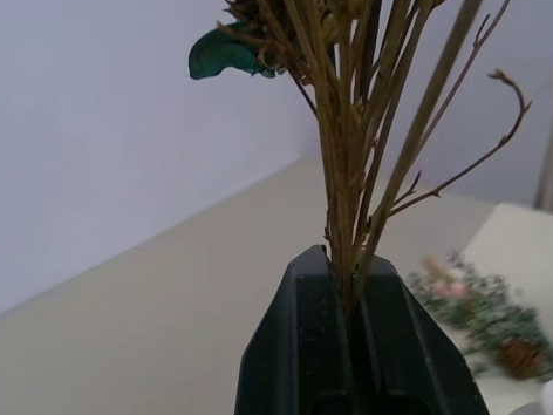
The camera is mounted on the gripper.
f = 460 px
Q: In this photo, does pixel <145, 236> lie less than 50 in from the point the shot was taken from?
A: yep
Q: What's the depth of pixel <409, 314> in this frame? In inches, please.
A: 2.8 in
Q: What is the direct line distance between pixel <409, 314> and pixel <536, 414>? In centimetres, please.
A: 21.7 cm
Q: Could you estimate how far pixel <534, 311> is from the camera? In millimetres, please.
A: 485 mm
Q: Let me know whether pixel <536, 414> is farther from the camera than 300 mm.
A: nope
